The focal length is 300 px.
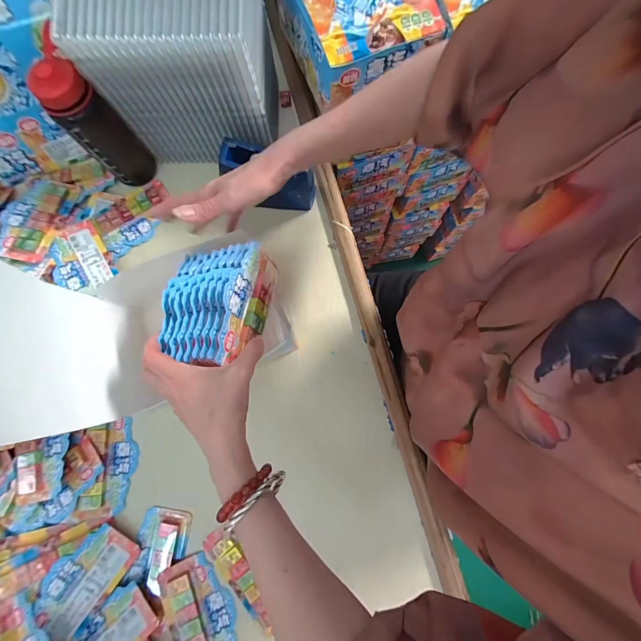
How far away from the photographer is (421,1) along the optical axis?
0.366 metres

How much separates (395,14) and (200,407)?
19.23 inches

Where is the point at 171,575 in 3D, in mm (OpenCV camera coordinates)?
(-193, 330, 395)

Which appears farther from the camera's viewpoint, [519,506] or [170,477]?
[170,477]

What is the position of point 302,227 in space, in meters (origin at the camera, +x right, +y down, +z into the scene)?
(-0.029, -0.150, 0.489)

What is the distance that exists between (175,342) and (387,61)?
41.6 centimetres

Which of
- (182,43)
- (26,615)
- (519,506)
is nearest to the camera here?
(519,506)

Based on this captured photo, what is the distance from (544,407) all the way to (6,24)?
2.271 feet

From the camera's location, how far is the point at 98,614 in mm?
386

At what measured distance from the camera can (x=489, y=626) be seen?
222mm

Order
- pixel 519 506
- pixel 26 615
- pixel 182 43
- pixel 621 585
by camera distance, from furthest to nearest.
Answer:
1. pixel 26 615
2. pixel 182 43
3. pixel 519 506
4. pixel 621 585

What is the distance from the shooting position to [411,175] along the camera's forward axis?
0.630m

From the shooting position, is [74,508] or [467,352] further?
[74,508]

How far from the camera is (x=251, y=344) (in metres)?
0.308

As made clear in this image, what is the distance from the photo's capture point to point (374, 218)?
78.1 centimetres

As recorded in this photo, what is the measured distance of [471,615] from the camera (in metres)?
0.229

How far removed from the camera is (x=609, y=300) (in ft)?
0.489

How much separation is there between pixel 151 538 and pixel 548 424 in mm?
496

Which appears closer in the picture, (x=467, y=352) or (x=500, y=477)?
(x=500, y=477)

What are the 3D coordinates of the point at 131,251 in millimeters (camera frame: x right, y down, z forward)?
(-299, -109, 482)

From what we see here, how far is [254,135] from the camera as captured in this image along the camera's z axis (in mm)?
443

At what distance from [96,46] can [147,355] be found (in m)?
0.324

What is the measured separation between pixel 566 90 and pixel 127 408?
45.6 cm
